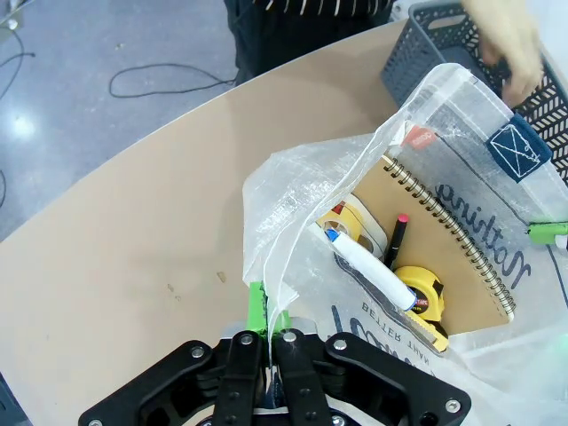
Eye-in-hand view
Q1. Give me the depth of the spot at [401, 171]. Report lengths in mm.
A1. approximately 250 millimetres

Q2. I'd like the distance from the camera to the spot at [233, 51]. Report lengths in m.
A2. approximately 1.365 metres

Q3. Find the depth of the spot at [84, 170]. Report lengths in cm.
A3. approximately 121.6 centimetres

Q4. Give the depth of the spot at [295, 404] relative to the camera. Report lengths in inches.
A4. approximately 2.9 inches

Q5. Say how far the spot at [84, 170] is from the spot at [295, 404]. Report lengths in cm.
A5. approximately 146.1 centimetres

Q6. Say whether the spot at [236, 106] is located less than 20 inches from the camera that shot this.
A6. yes

